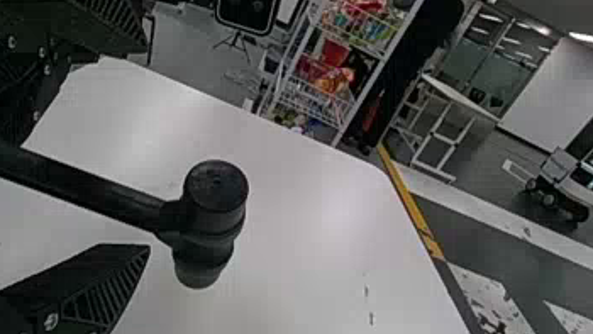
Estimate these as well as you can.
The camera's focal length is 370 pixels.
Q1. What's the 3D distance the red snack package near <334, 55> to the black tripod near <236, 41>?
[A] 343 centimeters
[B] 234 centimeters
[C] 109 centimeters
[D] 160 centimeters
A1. [A]

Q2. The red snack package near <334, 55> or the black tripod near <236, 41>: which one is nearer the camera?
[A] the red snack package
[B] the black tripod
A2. [A]

